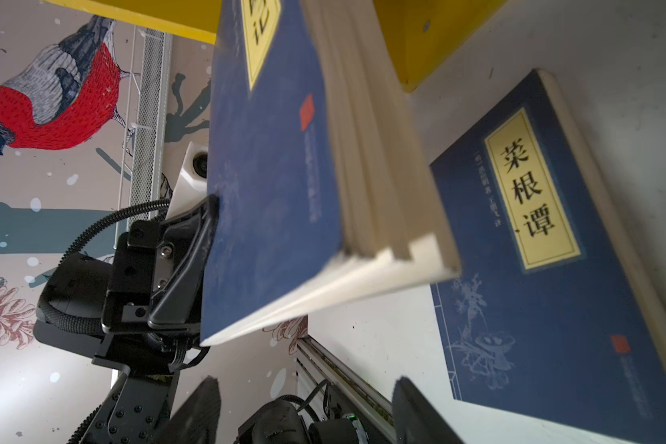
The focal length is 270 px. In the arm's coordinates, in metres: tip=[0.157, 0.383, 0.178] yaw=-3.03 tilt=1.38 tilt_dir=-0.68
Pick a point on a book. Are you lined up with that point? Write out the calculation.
Book: pixel (560, 341)
Where the gripper would land, going straight down: (589, 369)
Error right in the image ≈ -0.010 m
Error up in the image ≈ 0.012 m
Image right, in the arm's axes = (cos(yaw), sin(yaw)) = (cos(-3.03), sin(-3.03)) = (-0.994, -0.111)
Image up, in the arm's axes = (-sin(yaw), cos(yaw)) = (0.111, -0.994)
Move = error right * image right + error up * image up = -0.010 * (-0.994, -0.111) + 0.012 * (0.111, -0.994) = (0.011, -0.011) m
Goal = tip + move = (0.157, 0.383) + (0.011, -0.011) = (0.168, 0.372) m
Length of the move = sqrt(0.011^2 + (-0.011)^2) = 0.016 m
Lined up (within 0.02 m)? 0.016 < 0.02, so yes
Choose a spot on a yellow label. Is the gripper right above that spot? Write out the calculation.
Yellow label: pixel (544, 234)
Where the gripper would land, going straight down: (589, 369)
Error right in the image ≈ -0.004 m
Error up in the image ≈ 0.067 m
Image right, in the arm's axes = (cos(yaw), sin(yaw)) = (cos(-3.03), sin(-3.03)) = (-0.994, -0.111)
Image up, in the arm's axes = (-sin(yaw), cos(yaw)) = (0.111, -0.994)
Move = error right * image right + error up * image up = -0.004 * (-0.994, -0.111) + 0.067 * (0.111, -0.994) = (0.011, -0.066) m
Goal = tip + move = (0.157, 0.383) + (0.011, -0.066) = (0.168, 0.317) m
Length of the move = sqrt(0.011^2 + (-0.066)^2) = 0.067 m
Lined up (within 0.02 m)? 0.067 >= 0.02, so no
